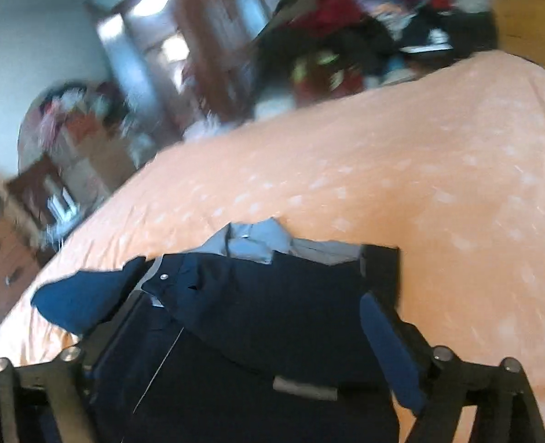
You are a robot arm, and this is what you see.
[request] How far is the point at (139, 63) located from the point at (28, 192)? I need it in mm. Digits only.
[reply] 1663
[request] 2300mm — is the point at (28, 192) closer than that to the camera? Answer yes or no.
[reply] Yes.
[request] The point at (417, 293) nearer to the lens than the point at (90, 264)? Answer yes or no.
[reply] Yes.
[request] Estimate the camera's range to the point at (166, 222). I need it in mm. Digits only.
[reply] 720
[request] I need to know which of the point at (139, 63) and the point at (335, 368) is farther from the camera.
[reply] point at (139, 63)
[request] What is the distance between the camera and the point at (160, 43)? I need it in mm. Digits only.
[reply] 2190
